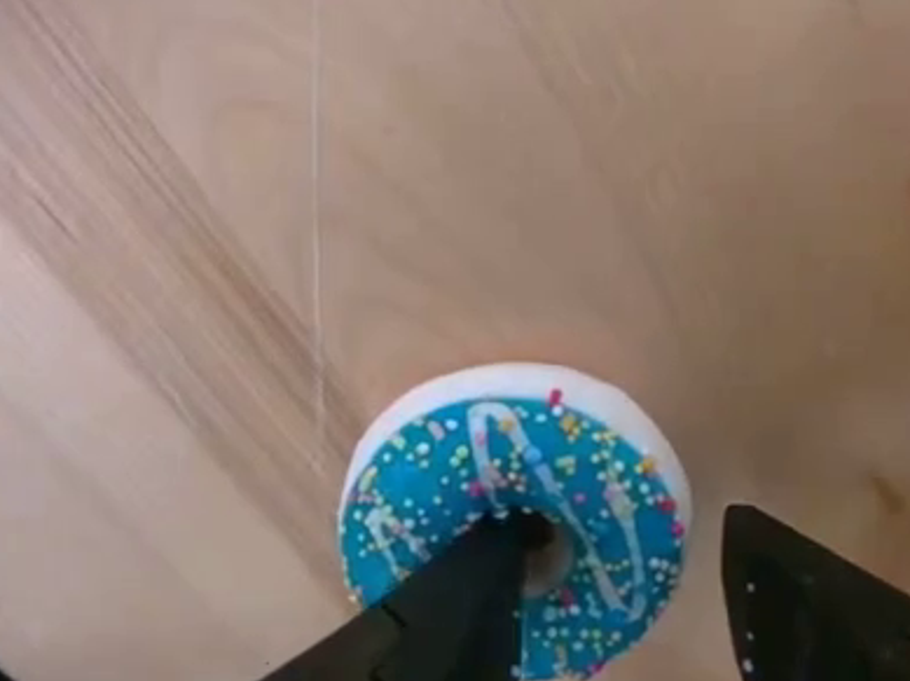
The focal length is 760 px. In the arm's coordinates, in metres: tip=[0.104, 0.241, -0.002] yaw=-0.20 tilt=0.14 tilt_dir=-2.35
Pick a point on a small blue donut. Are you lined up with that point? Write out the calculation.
Small blue donut: pixel (607, 501)
Going straight down, the gripper lands at: (637, 539)
Offset right in the image ≈ -0.004 m
Offset up in the image ≈ 0.014 m
Image right, in the arm's axes = (cos(yaw), sin(yaw)) = (cos(-0.20), sin(-0.20)) = (0.980, -0.199)
Image up, in the arm's axes = (-sin(yaw), cos(yaw)) = (0.199, 0.980)
Move = offset right × image right + offset up × image up = -0.004 × (0.980, -0.199) + 0.014 × (0.199, 0.980) = (-0.001, 0.015) m
Target = tip + move = (0.104, 0.241) + (-0.001, 0.015) = (0.103, 0.256) m
Length of the move = √((-0.001)² + 0.015²) = 0.015 m
Lined up (within 0.02 m)? 0.015 < 0.02, so yes
